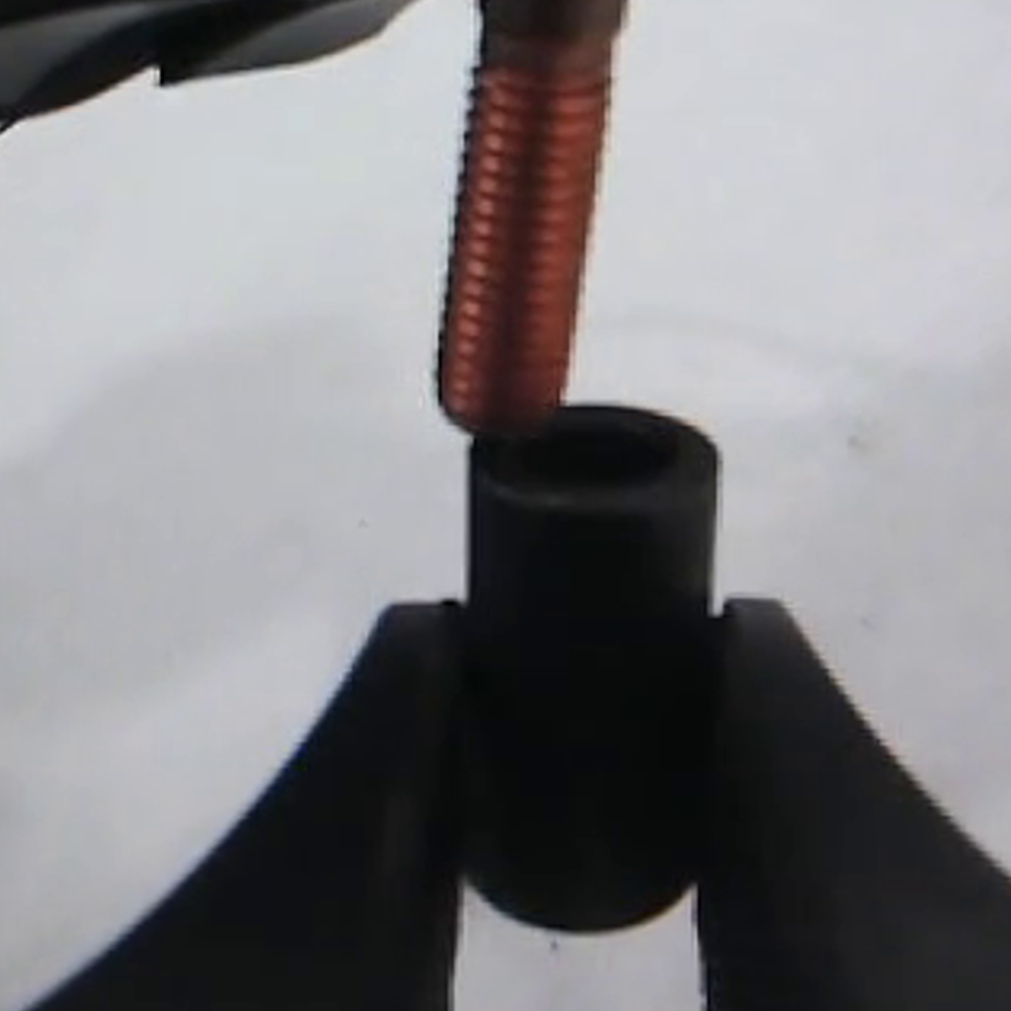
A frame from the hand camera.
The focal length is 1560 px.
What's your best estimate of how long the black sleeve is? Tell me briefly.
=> In real life, the black sleeve is about 1.4 inches long.
